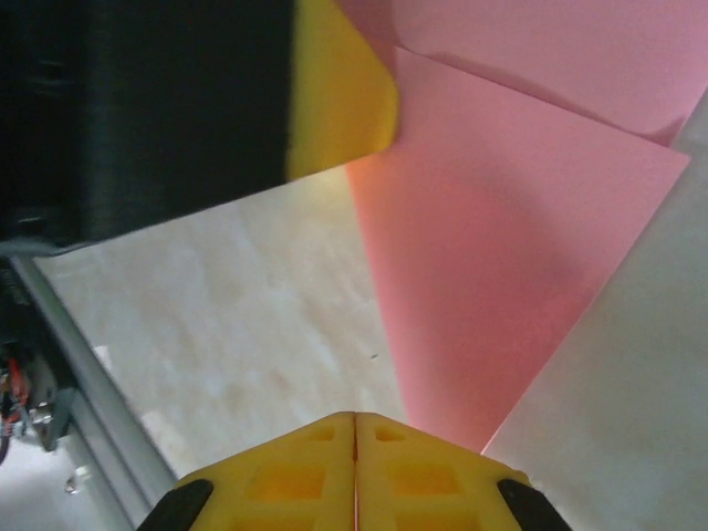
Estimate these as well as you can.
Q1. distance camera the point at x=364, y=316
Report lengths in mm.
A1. ~121 mm.

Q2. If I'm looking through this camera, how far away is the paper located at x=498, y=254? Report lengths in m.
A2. ~0.096 m.

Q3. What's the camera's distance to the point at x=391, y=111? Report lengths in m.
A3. ~0.103 m.

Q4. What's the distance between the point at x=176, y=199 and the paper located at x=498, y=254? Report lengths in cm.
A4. ~6.7 cm.

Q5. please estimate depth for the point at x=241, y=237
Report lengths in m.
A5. ~0.150 m.

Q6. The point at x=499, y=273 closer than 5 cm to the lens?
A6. No.

